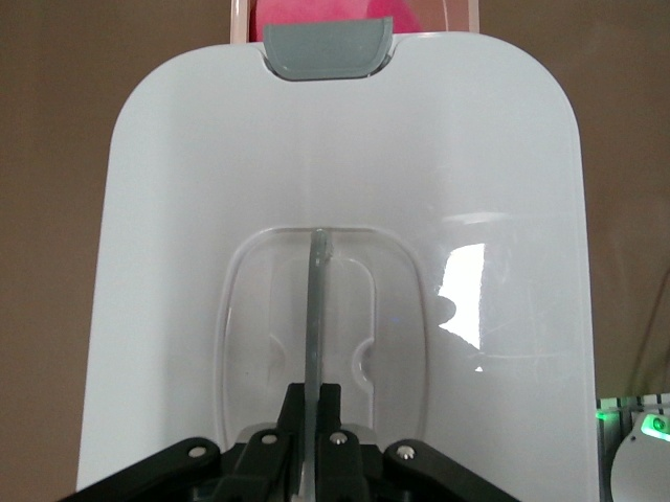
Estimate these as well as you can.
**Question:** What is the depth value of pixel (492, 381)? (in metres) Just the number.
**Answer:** 0.165

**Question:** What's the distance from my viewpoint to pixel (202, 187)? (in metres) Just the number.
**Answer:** 0.190

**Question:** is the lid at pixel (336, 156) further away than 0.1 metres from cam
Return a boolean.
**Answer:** True

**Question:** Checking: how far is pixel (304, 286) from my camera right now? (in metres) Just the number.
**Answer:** 0.185

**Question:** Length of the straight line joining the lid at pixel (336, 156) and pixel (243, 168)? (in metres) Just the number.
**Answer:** 0.044

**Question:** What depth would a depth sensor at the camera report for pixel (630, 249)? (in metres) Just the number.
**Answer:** 0.551

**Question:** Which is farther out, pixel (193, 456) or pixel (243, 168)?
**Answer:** pixel (243, 168)

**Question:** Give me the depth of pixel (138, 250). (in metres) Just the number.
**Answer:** 0.183

